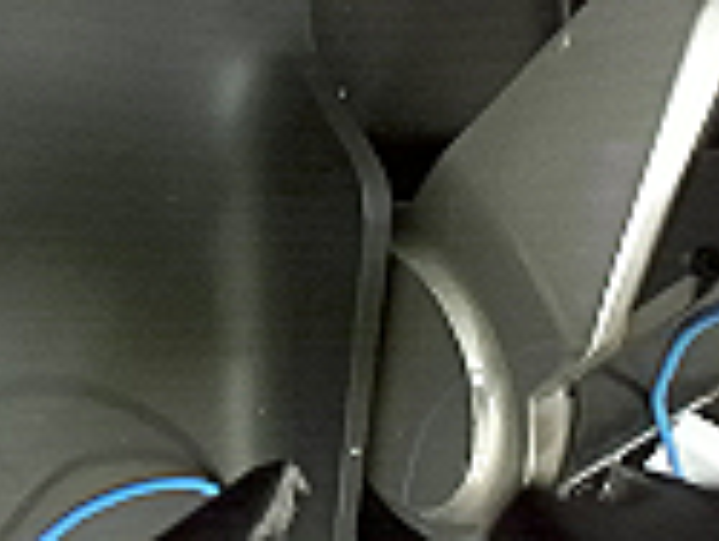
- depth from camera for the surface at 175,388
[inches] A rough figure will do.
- roughly 7in
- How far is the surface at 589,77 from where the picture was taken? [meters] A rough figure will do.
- roughly 0.13m
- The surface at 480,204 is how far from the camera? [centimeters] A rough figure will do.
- roughly 15cm
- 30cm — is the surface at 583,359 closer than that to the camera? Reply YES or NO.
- YES
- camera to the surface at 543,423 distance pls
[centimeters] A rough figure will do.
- roughly 15cm
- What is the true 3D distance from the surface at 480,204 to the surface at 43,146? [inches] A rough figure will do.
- roughly 5in
